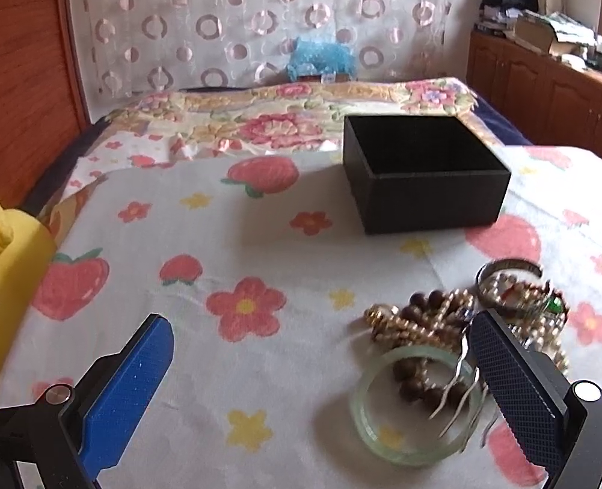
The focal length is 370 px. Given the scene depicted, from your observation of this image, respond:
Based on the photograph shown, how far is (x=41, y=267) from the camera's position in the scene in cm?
49.3

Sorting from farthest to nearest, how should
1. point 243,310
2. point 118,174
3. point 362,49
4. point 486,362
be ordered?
1. point 362,49
2. point 118,174
3. point 243,310
4. point 486,362

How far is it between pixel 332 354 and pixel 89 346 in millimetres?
167

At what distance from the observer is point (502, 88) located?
1.712 metres

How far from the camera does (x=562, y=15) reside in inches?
51.45

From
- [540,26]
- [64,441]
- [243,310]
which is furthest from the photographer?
[540,26]

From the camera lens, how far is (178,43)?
178.8 cm

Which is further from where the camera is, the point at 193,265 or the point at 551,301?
the point at 193,265

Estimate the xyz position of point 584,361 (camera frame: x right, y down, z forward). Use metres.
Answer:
(0.192, 0.087, 0.191)

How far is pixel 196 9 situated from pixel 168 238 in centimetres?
192.6

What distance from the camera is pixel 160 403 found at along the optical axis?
7.65 inches

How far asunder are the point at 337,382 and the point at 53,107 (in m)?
1.189

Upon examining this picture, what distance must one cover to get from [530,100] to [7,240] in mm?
2051

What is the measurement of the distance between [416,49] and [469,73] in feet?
1.363

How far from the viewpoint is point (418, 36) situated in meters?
1.855

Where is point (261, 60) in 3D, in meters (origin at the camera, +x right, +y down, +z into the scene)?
(-0.240, -1.046, 1.926)

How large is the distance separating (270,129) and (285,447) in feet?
3.552

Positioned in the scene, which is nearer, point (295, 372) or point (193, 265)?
point (295, 372)

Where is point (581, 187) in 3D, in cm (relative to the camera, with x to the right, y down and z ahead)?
(33.8, -6.1, 34.9)

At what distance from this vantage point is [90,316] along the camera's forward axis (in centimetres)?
24.2

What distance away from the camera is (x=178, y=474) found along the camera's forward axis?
0.162 meters

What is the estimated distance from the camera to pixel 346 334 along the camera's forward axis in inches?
9.12

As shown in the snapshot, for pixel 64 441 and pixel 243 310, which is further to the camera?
pixel 243 310
